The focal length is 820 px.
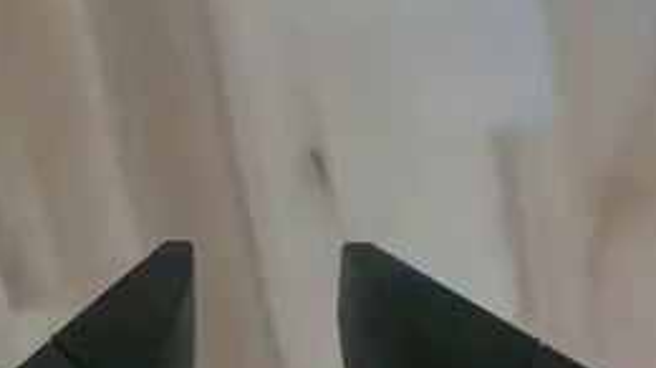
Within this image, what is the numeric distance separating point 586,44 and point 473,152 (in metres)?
0.046

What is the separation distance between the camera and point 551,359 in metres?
0.077

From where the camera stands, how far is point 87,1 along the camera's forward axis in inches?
8.92

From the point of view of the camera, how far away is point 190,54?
23.5cm

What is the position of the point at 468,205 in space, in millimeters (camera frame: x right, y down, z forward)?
(41, 6, 261)

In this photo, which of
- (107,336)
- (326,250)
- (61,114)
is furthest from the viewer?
(326,250)

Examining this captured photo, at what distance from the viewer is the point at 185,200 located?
0.807 feet

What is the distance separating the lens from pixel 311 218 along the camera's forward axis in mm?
254

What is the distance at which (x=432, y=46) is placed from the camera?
0.247 meters

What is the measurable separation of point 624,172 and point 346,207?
0.279 feet

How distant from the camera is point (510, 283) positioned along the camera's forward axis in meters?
0.269

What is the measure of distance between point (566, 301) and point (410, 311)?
20.0 centimetres

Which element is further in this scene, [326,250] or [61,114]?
[326,250]

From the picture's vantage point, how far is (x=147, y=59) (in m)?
0.233

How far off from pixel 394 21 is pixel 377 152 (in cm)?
3.9

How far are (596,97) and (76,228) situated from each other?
0.161 m

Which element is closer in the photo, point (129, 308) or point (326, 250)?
point (129, 308)

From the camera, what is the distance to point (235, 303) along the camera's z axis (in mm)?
257

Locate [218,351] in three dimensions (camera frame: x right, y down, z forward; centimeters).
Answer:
(-3.5, 5.3, 26.0)

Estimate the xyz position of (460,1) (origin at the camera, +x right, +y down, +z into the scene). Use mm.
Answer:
(38, -54, 245)

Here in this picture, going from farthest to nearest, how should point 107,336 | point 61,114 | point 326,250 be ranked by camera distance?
point 326,250 > point 61,114 > point 107,336

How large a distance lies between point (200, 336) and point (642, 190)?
14.3 centimetres
